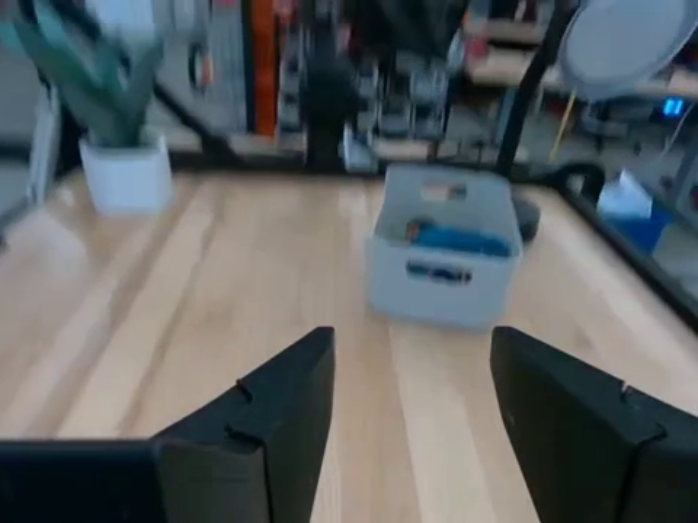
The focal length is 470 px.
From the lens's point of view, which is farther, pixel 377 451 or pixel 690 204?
pixel 690 204

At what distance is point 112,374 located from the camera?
36.3cm

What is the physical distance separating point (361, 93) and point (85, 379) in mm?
505

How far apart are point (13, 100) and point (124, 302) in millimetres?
3682

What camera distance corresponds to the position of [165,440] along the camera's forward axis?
0.037 metres

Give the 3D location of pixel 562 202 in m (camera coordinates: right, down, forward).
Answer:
(0.323, -0.089, 0.699)

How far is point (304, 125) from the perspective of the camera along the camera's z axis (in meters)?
0.714

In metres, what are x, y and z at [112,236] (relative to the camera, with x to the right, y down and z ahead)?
(-0.268, -0.029, 0.541)

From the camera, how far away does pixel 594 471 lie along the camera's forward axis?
0.065 meters

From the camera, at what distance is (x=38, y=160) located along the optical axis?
0.624m

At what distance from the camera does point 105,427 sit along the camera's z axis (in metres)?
0.320

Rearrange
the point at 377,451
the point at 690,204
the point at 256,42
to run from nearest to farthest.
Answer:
the point at 377,451 → the point at 256,42 → the point at 690,204

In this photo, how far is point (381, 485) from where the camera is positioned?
0.293 m

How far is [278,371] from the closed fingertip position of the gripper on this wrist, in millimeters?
39

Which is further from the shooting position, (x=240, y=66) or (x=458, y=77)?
(x=240, y=66)

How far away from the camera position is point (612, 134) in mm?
3881

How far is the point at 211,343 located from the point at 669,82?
9.036 feet

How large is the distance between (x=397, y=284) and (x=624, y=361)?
0.212 meters

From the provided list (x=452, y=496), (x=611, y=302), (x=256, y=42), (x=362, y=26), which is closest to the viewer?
(x=452, y=496)

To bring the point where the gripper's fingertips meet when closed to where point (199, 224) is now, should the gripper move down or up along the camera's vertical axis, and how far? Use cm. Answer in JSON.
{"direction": "up", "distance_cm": 6.4}

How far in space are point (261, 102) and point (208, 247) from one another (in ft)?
7.624

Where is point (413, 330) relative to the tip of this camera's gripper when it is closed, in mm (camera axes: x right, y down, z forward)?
(44, 43, 316)

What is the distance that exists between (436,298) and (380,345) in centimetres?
6.5

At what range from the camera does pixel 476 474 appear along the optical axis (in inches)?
11.89

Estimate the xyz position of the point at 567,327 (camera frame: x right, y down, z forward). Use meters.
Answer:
(0.209, 0.063, 0.440)

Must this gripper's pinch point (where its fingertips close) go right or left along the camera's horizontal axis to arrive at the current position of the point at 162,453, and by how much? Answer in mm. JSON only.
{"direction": "left", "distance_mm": 29}

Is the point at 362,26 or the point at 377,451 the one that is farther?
the point at 362,26
